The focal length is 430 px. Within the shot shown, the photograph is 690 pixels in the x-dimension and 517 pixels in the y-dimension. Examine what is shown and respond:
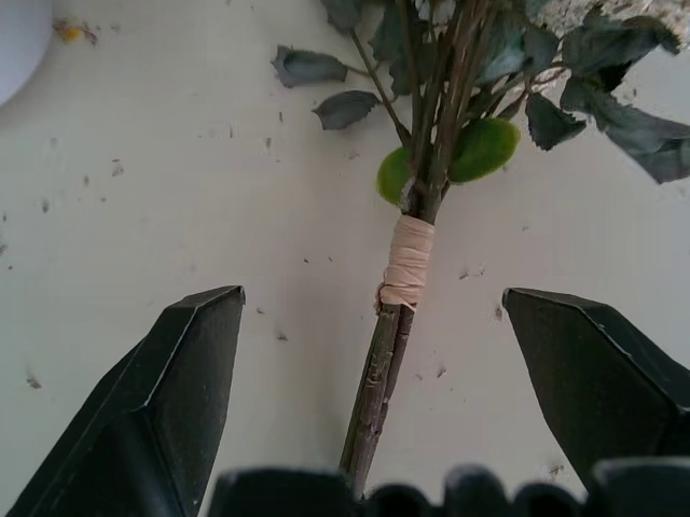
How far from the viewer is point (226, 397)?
90 mm

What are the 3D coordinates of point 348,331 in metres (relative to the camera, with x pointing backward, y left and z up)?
(-0.155, -0.003, -0.026)

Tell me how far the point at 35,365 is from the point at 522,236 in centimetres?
17.6

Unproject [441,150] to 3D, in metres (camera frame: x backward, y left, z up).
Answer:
(-0.144, -0.034, 0.037)

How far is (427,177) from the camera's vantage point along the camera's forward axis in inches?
5.66

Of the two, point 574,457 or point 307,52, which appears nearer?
point 574,457

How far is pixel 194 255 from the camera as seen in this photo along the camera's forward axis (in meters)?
0.153

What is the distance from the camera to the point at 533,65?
0.472ft

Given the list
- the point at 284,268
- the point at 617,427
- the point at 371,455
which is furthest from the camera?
the point at 284,268

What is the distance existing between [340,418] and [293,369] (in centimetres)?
2.3

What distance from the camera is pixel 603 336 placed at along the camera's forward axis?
6.9 centimetres

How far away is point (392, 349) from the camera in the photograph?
5.29 inches

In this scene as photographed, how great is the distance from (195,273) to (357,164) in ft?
0.242

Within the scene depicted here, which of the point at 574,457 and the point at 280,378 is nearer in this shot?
the point at 574,457

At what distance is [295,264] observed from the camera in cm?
15.8

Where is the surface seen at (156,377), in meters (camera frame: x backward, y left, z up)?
(-0.062, 0.027, -0.017)

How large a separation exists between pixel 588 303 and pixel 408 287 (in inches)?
2.45

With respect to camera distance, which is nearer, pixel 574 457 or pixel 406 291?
pixel 574 457

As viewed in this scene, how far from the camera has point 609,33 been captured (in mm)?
133

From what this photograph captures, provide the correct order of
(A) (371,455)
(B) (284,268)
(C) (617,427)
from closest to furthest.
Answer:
(C) (617,427)
(A) (371,455)
(B) (284,268)

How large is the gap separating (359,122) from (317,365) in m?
0.096

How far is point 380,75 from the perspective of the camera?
6.79 inches

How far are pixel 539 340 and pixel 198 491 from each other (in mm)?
72
